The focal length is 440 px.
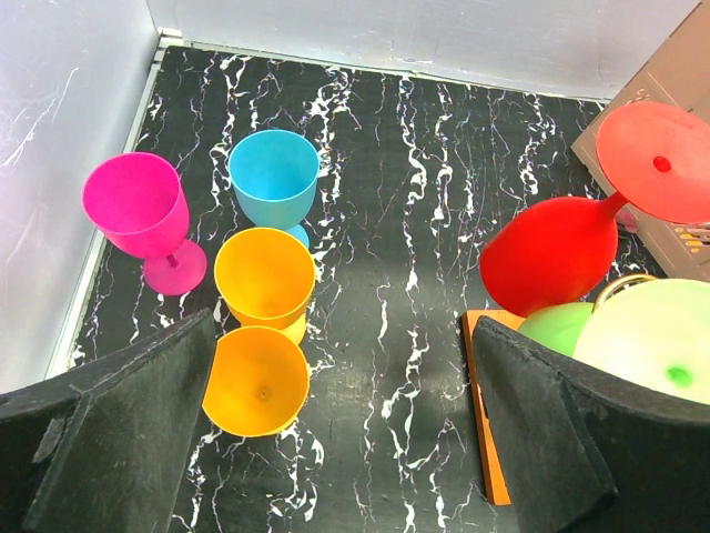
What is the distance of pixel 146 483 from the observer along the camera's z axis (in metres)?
0.10

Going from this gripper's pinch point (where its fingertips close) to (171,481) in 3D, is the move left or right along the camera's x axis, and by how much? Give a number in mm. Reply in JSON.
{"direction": "left", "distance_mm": 44}

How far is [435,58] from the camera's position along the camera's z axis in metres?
0.69

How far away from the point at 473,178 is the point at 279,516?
0.50 m

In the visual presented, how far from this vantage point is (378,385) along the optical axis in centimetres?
49.7

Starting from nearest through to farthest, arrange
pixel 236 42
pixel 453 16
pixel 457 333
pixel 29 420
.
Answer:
pixel 29 420 < pixel 457 333 < pixel 453 16 < pixel 236 42

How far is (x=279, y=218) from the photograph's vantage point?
41.5cm

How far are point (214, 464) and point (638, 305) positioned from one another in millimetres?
417

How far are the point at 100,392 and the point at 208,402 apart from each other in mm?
262

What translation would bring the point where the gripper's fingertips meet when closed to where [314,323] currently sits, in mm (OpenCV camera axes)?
(-36, 45, 368)

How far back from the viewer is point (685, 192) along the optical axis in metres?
0.21

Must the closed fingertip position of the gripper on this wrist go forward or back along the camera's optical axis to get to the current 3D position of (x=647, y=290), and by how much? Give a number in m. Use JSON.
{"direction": "forward", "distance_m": 0.027}

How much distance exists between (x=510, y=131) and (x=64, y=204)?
24.56 inches

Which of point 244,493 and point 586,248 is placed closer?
point 586,248

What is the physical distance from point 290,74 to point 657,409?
69.2 cm

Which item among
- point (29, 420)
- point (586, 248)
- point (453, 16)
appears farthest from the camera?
point (453, 16)

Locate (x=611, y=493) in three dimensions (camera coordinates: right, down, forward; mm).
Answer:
(43, 36, 70)

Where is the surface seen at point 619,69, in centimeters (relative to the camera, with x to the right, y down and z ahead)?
(44.1, -32.3, 69.4)

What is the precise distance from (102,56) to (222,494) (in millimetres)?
539

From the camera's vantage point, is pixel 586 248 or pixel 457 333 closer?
pixel 586 248

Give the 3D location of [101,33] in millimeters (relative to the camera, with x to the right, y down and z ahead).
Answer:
(-304, -292, 532)

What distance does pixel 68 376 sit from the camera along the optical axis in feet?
0.29

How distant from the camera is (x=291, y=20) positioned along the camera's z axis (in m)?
0.65

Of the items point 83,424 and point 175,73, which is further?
point 175,73

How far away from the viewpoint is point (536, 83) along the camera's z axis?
28.07 inches

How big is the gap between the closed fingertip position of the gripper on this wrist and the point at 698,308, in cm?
14.2

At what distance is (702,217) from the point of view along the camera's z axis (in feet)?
0.68
